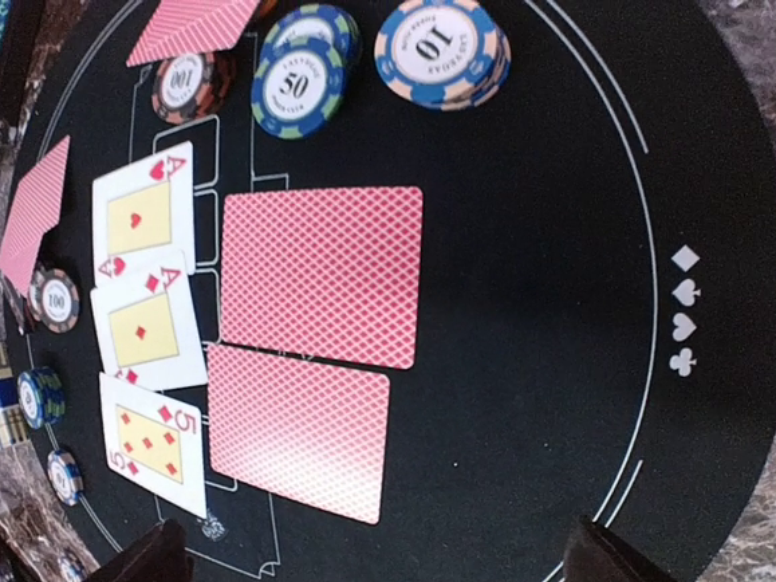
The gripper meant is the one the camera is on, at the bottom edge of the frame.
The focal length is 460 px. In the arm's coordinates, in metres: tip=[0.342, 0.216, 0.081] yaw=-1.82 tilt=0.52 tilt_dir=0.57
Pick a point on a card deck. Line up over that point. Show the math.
Card deck: pixel (154, 441)
Going straight down, the gripper lands at: (454, 451)
Gap right in the picture ≈ -0.161 m
Gap up in the picture ≈ -0.023 m (as if seen from straight overhead; perspective puts the point's pixel above the landing spot)
Picture right, in the arm's axes = (cos(yaw), sin(yaw)) = (cos(-1.82), sin(-1.82)) = (-0.247, -0.969)
Picture up, in the arm's axes = (-sin(yaw), cos(yaw)) = (0.969, -0.247)
Move = gap right × picture right + gap up × picture up = -0.161 × (-0.247, -0.969) + (-0.023) × (0.969, -0.247) = (0.017, 0.162) m
New position = tip + move = (0.342, 0.216) + (0.017, 0.162) = (0.359, 0.378) m
Distance to move = √(0.017² + 0.162²) = 0.163 m
Already lined up (within 0.02 m)? 0.163 ≥ 0.02, so no
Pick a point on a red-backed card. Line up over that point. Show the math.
Red-backed card: pixel (318, 262)
Going straight down, the gripper lands at: (454, 451)
Gap right in the picture ≈ -0.053 m
Gap up in the picture ≈ 0.067 m
Picture right, in the arm's axes = (cos(yaw), sin(yaw)) = (cos(-1.82), sin(-1.82)) = (-0.247, -0.969)
Picture up, in the arm's axes = (-sin(yaw), cos(yaw)) = (0.969, -0.247)
Move = gap right × picture right + gap up × picture up = -0.053 × (-0.247, -0.969) + 0.067 × (0.969, -0.247) = (0.078, 0.035) m
New position = tip + move = (0.342, 0.216) + (0.078, 0.035) = (0.420, 0.251) m
Distance to move = √(0.078² + 0.035²) = 0.085 m
Already lined up (within 0.02 m)? 0.085 ≥ 0.02, so no
